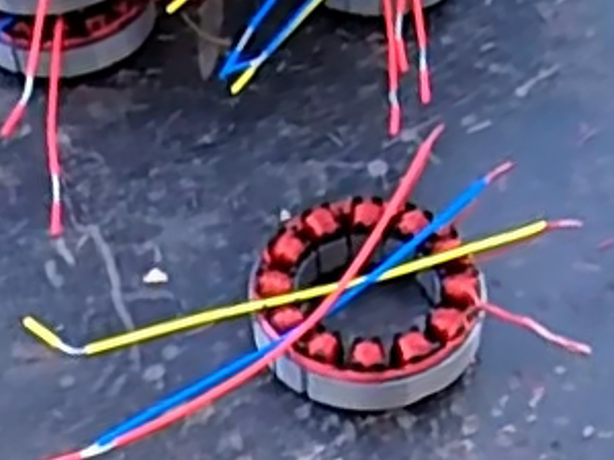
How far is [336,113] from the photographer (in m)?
0.54

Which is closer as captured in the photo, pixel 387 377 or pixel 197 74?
pixel 387 377

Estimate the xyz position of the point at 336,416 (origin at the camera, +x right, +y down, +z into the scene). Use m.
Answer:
(0.011, 0.069, 0.428)

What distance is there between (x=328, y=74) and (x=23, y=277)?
0.589 feet

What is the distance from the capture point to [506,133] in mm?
528

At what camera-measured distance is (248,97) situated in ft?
1.79

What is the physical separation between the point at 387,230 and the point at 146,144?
5.49 inches

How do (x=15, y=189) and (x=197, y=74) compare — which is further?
(x=197, y=74)

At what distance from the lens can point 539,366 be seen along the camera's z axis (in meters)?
0.44

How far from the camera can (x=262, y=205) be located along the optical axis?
1.640 feet

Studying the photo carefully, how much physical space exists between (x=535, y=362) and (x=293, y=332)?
98 millimetres

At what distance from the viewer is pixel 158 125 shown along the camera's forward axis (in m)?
0.54

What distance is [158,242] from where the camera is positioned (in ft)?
1.60

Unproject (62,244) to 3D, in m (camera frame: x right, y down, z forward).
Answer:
(-0.103, 0.006, 0.487)

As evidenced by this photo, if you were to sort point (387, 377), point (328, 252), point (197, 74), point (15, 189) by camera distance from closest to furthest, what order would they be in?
point (387, 377) < point (328, 252) < point (15, 189) < point (197, 74)

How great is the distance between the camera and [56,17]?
53.2cm

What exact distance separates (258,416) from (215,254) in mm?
83

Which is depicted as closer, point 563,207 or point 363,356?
point 363,356

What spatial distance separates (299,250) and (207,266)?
0.166 feet

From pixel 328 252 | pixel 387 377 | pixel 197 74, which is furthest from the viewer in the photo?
pixel 197 74

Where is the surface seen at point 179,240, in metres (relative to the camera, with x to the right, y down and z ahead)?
(-0.054, 0.004, 0.487)

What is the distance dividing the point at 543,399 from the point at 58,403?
0.18 metres

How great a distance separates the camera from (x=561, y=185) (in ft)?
1.66
